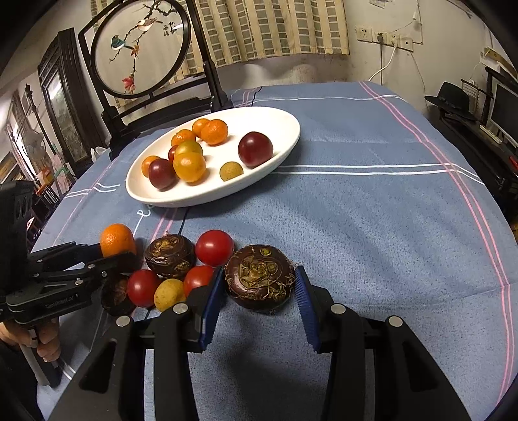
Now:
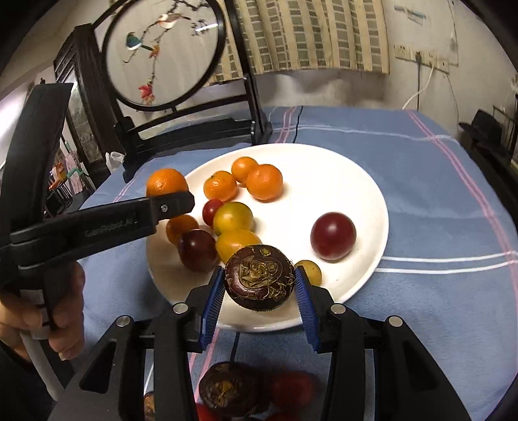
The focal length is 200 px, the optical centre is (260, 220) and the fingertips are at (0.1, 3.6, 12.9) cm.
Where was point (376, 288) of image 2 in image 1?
[293, 183]
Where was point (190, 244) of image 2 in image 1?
[155, 168]
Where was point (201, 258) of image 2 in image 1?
[162, 175]
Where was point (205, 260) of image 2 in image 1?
[165, 176]
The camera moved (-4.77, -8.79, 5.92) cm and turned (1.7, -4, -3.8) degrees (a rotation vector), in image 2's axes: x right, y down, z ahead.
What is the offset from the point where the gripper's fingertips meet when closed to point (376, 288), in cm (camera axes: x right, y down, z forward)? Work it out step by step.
Same point in image 1: (293, 183)
Lens distortion: too large to triangulate
Depth by eye ≈ 14.4 cm
Right of the camera ≈ 10.0 cm
Down from the camera ≈ 5.9 cm
From the fingertips = (right, down, depth) - fingertips = (10.0, 5.9, 14.4) - (0.1, 3.6, 12.9) = (9.9, 2.3, 1.5) cm
If I closed now, would that point be between the fingertips? no
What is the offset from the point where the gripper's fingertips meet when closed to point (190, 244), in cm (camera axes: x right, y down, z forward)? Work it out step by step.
Same point in image 1: (155, 168)
Lens distortion: too large to triangulate
Depth by eye ≈ 16.7 cm
Right of the camera ≈ -6.1 cm
Down from the camera ≈ 2.1 cm
From the fingertips = (right, down, depth) - fingertips = (-6.1, 2.1, 16.7) - (0.1, 3.6, 12.9) = (-6.2, -1.5, 3.8) cm
If I closed now, would that point be between the fingertips? no
